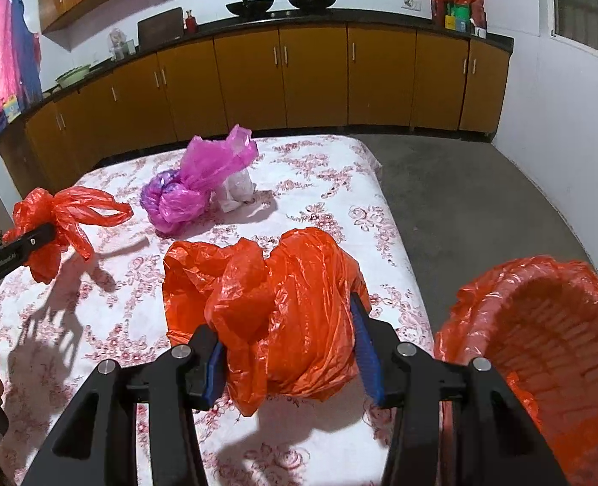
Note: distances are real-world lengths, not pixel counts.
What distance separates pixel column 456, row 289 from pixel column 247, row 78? 57.5 inches
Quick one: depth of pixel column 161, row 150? 63.1 inches
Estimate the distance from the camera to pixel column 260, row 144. 14.6 inches
